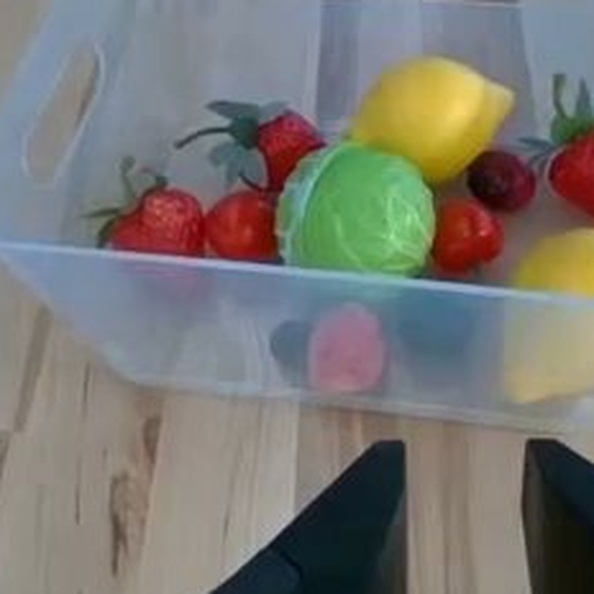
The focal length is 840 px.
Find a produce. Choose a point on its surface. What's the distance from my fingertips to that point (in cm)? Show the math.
Where the fingertips would meet: at (475, 476), depth ≈ 10.9 cm
Produce: at (428, 116), depth ≈ 28.2 cm
Forward = object depth - fingertip depth = 28.2 - 10.9 = 17.3 cm
Right of the fingertips ≈ 0.1 cm
Down from the fingertips ≈ -9.2 cm
Straight-line distance = sqrt(forward^2 + right^2 + down^2) = sqrt(17.3^2 + 0.1^2 + (-9.2)^2) = 19.6 cm
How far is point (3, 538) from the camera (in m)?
0.247
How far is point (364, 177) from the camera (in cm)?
25.5
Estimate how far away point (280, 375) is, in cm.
25.6
